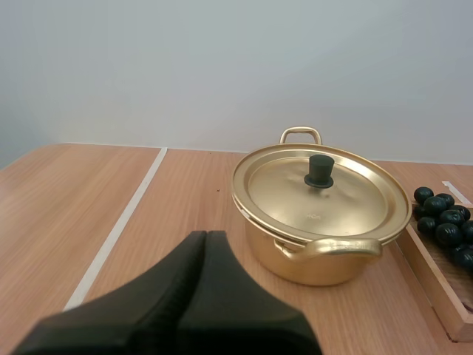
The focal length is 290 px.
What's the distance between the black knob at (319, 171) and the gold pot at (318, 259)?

about 0.089 metres

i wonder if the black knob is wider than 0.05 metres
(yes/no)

no

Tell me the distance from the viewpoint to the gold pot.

about 0.210 metres

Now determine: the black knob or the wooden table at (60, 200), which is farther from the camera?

the wooden table

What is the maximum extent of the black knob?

about 0.033 metres

